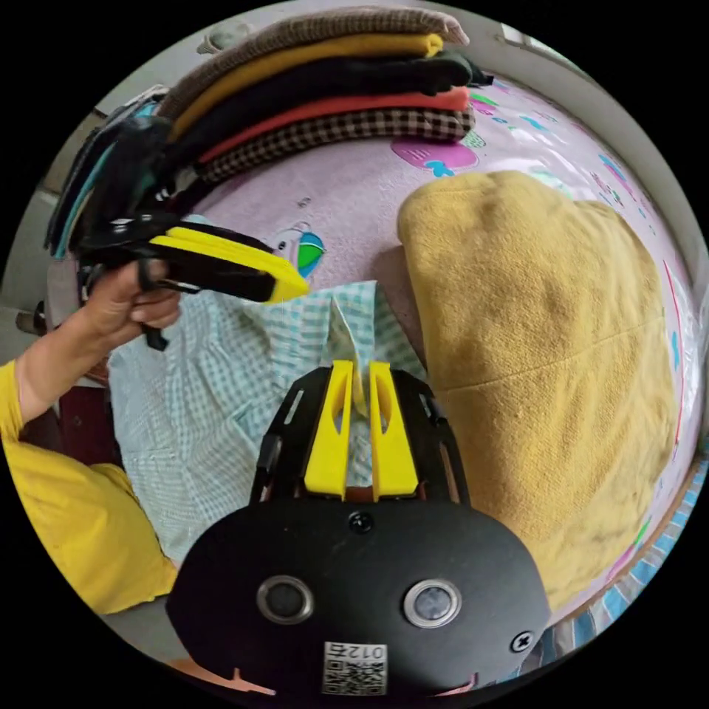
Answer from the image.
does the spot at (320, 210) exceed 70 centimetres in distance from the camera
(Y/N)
N
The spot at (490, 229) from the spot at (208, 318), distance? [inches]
Around 15.8 inches
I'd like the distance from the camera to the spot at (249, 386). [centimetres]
Around 26.1 centimetres
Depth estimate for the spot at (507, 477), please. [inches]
Around 4.4 inches
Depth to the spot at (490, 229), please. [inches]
Around 5.4 inches
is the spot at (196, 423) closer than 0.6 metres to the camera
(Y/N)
Y
